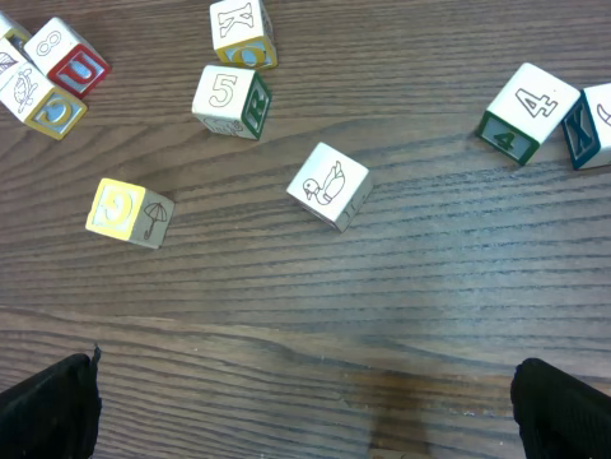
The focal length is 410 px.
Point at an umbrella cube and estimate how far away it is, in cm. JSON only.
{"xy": [131, 212], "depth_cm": 21.8}
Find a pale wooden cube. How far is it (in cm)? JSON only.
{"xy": [332, 184], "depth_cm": 19.9}
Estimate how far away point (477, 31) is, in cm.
23.2
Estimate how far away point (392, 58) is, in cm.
23.9
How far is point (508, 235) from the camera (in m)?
0.206
